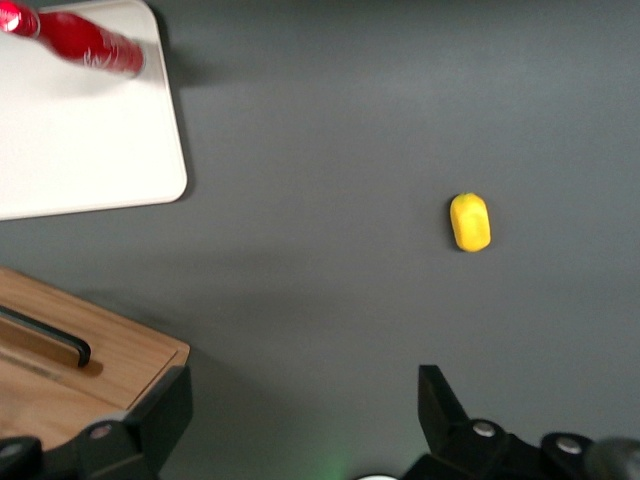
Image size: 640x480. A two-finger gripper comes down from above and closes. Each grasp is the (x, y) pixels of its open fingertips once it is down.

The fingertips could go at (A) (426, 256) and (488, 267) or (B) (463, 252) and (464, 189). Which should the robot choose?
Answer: B

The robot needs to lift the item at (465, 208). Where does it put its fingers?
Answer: [[444, 226], [489, 216]]

